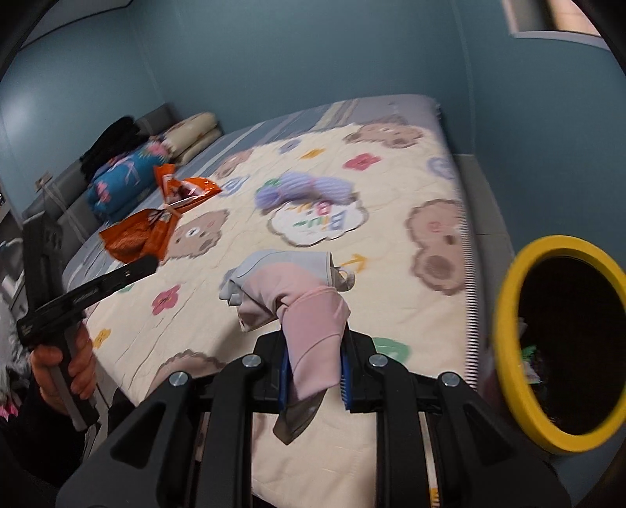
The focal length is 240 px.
Which is the more faraway one, the spot at (253, 117) or the spot at (488, 254)?
spot at (253, 117)
From this vantage point, how far off is the spot at (241, 349)? In inches, please. Just the number.
10.9
Say the depth of the spot at (164, 92). In inches, please. Just the number.
68.0
How far is the spot at (137, 180) from me, looking through this camera? In inches, please. Just the number.
47.1
Which one's further back, the spot at (225, 119) or the spot at (375, 195)?
spot at (225, 119)
Please compute the straight-line distance between the spot at (164, 92) and the spot at (253, 117). In inches, please. Just the number.
46.2
what's the real distance the spot at (225, 119) to the spot at (488, 254)
In inches, please. Just the number.
88.3
